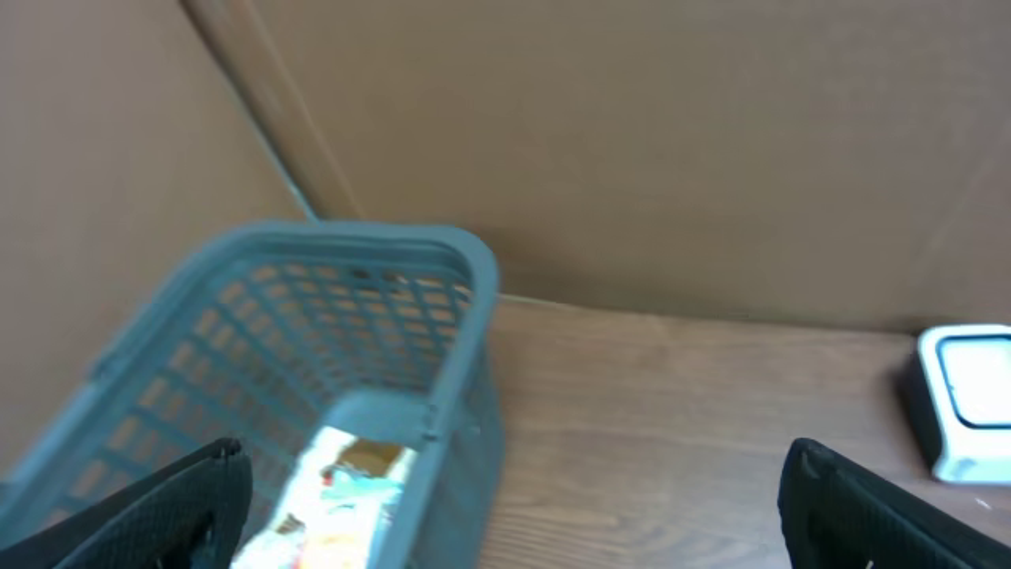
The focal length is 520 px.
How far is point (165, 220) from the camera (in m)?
0.565
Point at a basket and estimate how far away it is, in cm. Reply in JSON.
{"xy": [310, 329], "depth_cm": 54.5}
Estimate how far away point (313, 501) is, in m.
0.527
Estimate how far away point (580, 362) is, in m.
0.633
